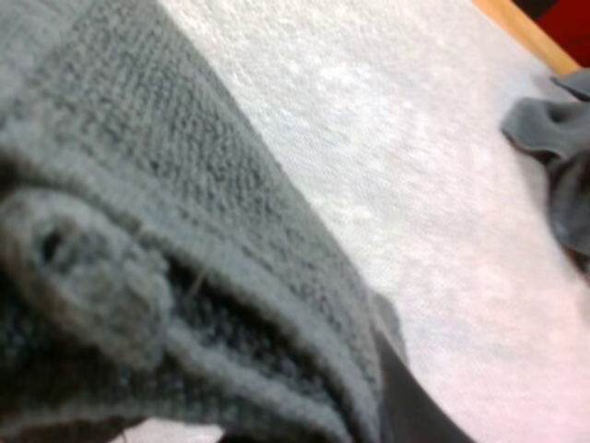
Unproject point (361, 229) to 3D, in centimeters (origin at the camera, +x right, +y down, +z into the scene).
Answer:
(3.6, -0.1, 36.0)

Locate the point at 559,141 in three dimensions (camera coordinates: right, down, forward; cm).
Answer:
(22.9, -8.1, 51.3)

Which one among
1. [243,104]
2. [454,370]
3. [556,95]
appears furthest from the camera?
[556,95]

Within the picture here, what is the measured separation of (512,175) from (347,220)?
243 mm

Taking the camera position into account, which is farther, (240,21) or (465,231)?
(465,231)

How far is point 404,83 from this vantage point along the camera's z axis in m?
0.44

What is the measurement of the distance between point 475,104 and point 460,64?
0.127 feet

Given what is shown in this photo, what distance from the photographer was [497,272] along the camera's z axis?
463 mm

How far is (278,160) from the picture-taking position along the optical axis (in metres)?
0.33

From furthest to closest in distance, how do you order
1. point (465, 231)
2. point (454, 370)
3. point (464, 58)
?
point (464, 58) → point (465, 231) → point (454, 370)

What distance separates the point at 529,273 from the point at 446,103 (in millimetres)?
168

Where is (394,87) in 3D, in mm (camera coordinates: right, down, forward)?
(66, -109, 426)

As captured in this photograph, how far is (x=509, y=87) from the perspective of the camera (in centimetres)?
56.8

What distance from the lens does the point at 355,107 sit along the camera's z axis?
0.39 meters

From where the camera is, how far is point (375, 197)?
0.38m

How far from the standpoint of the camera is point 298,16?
0.37m

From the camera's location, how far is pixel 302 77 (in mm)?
357

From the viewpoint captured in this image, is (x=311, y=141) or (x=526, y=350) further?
(x=526, y=350)

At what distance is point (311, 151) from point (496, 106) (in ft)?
0.89

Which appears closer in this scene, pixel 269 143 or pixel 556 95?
pixel 269 143

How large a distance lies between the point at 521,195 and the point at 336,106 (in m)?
0.24

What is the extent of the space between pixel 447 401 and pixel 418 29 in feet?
0.97

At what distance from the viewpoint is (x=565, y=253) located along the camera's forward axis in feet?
1.84
